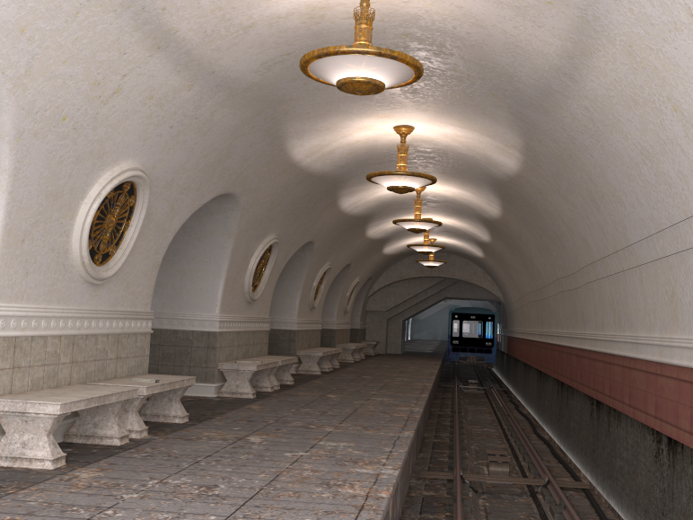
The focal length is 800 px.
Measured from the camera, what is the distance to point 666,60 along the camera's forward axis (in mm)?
5227

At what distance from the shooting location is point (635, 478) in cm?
909

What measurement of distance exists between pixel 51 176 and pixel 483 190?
31.0ft

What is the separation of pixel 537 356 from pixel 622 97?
13794 millimetres

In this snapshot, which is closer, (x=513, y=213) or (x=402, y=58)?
(x=402, y=58)

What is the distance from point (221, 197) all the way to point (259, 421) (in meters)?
3.27

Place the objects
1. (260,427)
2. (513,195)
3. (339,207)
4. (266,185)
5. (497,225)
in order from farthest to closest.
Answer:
(497,225) → (339,207) → (513,195) → (266,185) → (260,427)

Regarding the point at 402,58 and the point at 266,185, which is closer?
the point at 402,58

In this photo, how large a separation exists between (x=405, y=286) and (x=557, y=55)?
2471cm

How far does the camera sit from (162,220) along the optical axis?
9.10m

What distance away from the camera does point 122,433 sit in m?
7.42

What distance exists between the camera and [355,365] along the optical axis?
74.2 ft

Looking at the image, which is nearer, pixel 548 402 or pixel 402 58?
pixel 402 58

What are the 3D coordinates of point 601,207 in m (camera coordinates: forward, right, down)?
(9.03, 2.93, -0.60)

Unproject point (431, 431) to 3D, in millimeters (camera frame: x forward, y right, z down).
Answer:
(16922, 1810, 3651)

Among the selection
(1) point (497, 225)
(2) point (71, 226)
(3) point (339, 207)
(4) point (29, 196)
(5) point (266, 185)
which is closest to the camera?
(4) point (29, 196)

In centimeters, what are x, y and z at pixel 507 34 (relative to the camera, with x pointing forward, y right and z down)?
(687, 140, -196)

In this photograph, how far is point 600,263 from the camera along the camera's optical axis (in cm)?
1030

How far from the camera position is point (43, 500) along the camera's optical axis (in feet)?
16.8

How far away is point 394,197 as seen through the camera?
17134 mm

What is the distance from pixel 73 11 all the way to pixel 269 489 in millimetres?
3598

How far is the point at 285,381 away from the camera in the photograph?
1492cm

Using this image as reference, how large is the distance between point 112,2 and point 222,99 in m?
2.54
